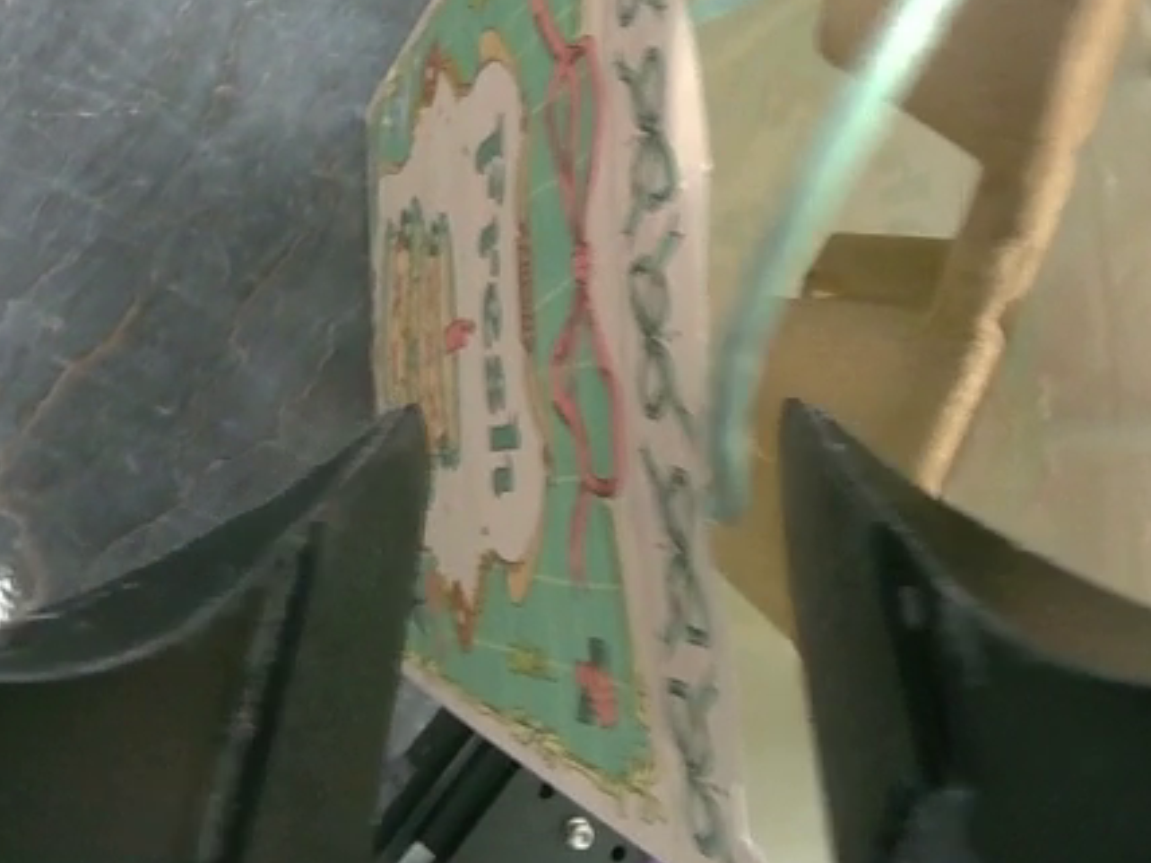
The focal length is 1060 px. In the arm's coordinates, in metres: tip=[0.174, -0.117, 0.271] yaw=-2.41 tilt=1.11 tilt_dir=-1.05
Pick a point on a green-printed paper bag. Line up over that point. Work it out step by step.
Green-printed paper bag: pixel (547, 461)
Where the gripper would land: (335, 472)
Offset right in the image ≈ 0.010 m
Offset up in the image ≈ -0.002 m
Image right, in the arm's axes = (cos(yaw), sin(yaw)) = (cos(-2.41), sin(-2.41)) = (-0.744, -0.668)
Image up, in the arm's axes = (-sin(yaw), cos(yaw)) = (0.668, -0.744)
Move = offset right × image right + offset up × image up = 0.010 × (-0.744, -0.668) + (-0.002) × (0.668, -0.744) = (-0.009, -0.005) m
New position = tip + move = (0.174, -0.117) + (-0.009, -0.005) = (0.165, -0.122) m
Distance to move = √((-0.009)² + (-0.005)²) = 0.010 m
Lined up before moving (within 0.02 m)? 0.010 < 0.02, so yes
